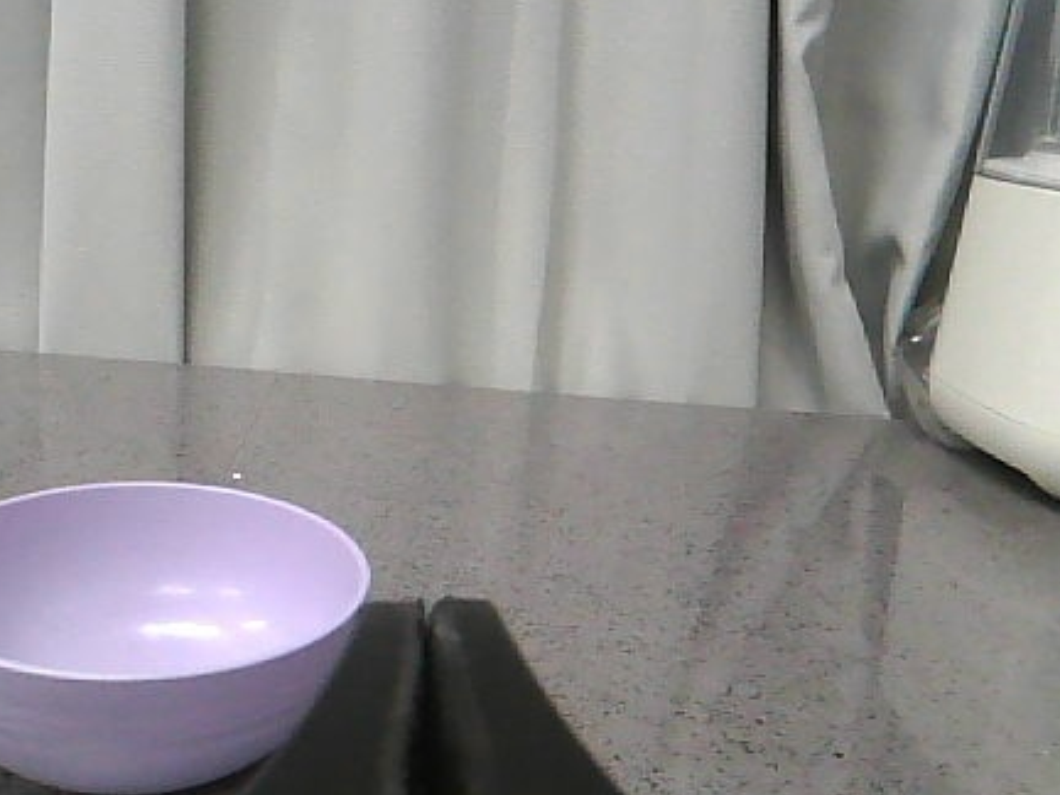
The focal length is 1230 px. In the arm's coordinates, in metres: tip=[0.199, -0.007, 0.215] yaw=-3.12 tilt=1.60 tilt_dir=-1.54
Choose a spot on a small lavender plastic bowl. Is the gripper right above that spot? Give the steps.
Small lavender plastic bowl: pixel (123, 639)
Going straight down, the gripper lands: below the image
Gap right in the image ≈ -0.077 m
Gap up in the image ≈ 0.253 m
Image right, in the arm's axes = (cos(yaw), sin(yaw)) = (cos(-3.12), sin(-3.12)) = (-1.000, -0.022)
Image up, in the arm's axes = (-sin(yaw), cos(yaw)) = (0.022, -1.000)
Move = gap right · image right + gap up · image up = -0.077 · (-1.000, -0.022) + 0.253 · (0.022, -1.000) = (0.083, -0.251) m
New position = tip + move = (0.199, -0.007) + (0.083, -0.251) = (0.282, -0.258) m
Length of the move = √(0.083² + (-0.251)²) = 0.264 m
Lined up (within 0.02 m)? 0.264 ≥ 0.02, so no
